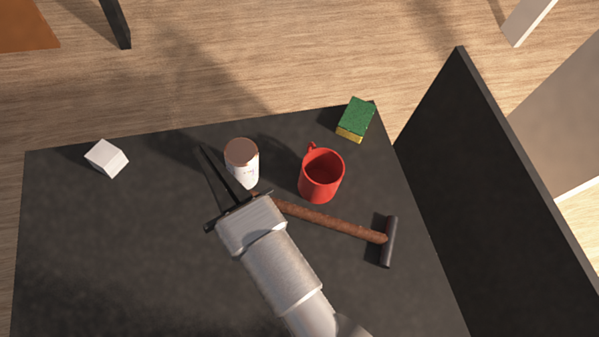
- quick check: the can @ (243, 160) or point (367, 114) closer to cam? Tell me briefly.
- The can @ (243, 160), I think.
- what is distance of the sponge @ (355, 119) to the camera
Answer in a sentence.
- That's 0.873 m.
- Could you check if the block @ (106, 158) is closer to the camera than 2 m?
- Yes
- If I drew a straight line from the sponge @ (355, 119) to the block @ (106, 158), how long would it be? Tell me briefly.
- Just about 0.556 m.
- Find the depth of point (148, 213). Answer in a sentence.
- Its depth is about 0.756 m.
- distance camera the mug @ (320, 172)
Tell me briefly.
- Looks like 0.835 m.
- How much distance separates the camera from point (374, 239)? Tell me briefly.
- Close to 0.757 m.
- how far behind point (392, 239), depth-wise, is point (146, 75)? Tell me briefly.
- Estimated 1.051 m.
